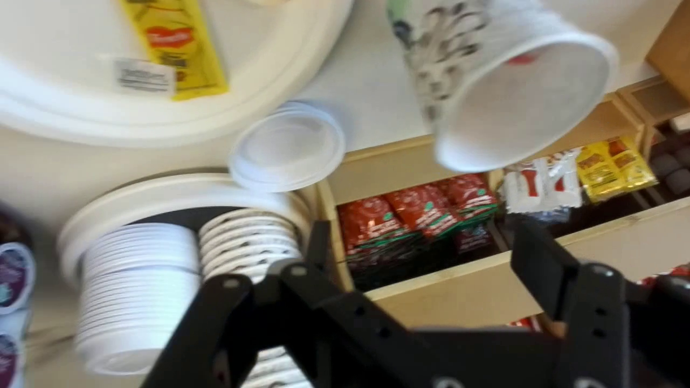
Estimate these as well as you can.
What's the as-the-crow-flies distance from the point at [542, 91] to the point at [330, 50], in metres? A rough figure will do.

approximately 0.13 m

what depth is the point at [667, 65] at
Give it in metres. A rough figure will do.

approximately 0.36 m

So how far is the point at [489, 319] from the point at [413, 361], in metres? A rough figure will do.

approximately 0.25 m

Does the camera see the point at [413, 361] from a shorter distance than the point at [671, 21]? Write 1 for yes and 0 for no.

1

Taking depth into account, what's the distance between the point at [671, 21] and the point at [152, 166], in metres? A rough figure will do.

approximately 0.45 m

Seen from the camera, which is farther off, the point at [542, 91] or the point at [330, 50]?

the point at [330, 50]

What's the camera's distance to the point at [152, 166], in metres? A rough figure will do.

approximately 0.31 m

